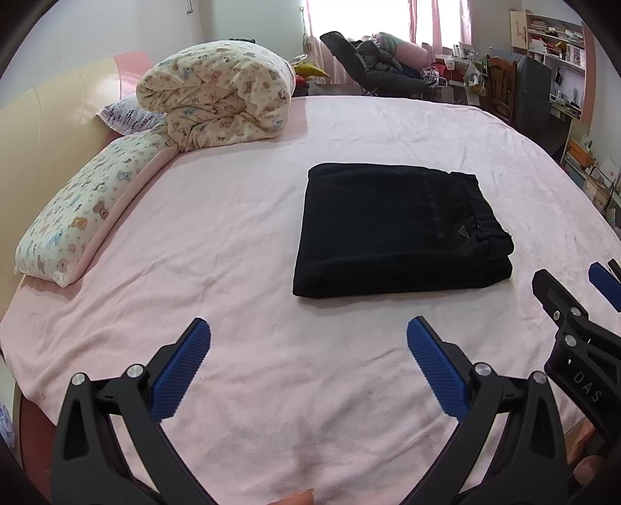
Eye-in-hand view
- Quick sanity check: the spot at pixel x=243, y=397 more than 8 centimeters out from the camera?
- Yes.
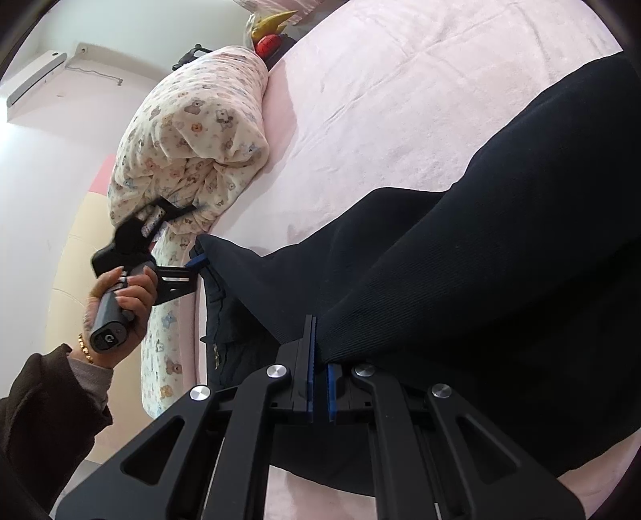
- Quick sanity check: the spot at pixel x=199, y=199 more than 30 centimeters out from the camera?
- Yes.
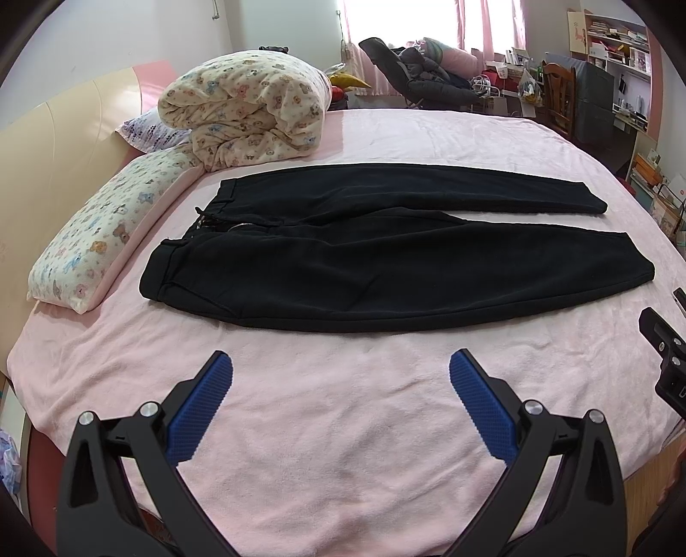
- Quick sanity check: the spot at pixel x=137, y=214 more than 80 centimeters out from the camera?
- No.
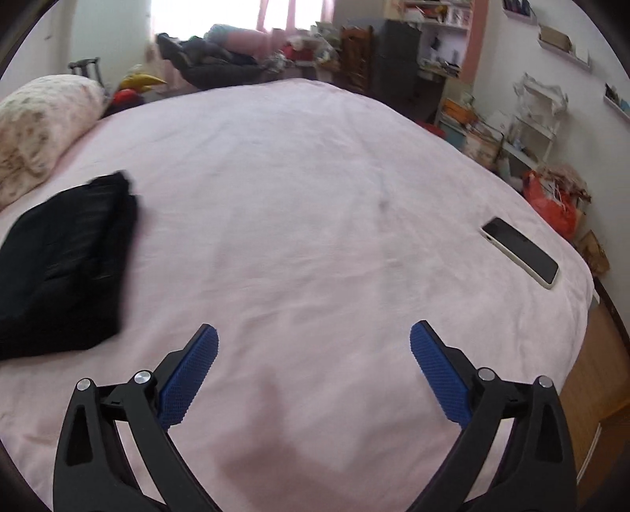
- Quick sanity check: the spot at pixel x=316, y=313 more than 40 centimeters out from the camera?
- No.
